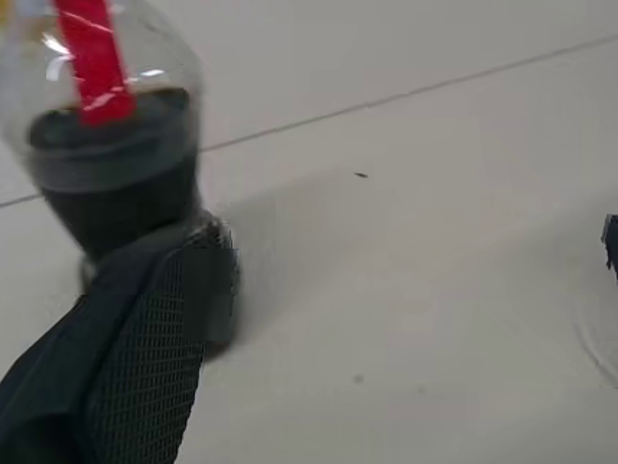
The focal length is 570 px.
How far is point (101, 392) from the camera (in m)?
0.061
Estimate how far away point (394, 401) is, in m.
0.199
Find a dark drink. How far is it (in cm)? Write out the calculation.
Pixel: (116, 179)
Edges: (43, 192), (196, 161)
Apparent span = √((196 - 43)² + (192 - 161)²) = 156 px
Physical span ≈ 4.4 cm
Distance = focal length · physical span / apparent span = 570 · 4.4 / 156 = 16.1 cm
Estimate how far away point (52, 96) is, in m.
0.151
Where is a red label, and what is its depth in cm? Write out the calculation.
Pixel: (106, 100)
Edges: (70, 50), (115, 39)
Apparent span = √((115 - 70)² + (50 - 39)²) = 46 px
Physical span ≈ 1.2 cm
Distance = focal length · physical span / apparent span = 570 · 1.2 / 46 = 14.9 cm
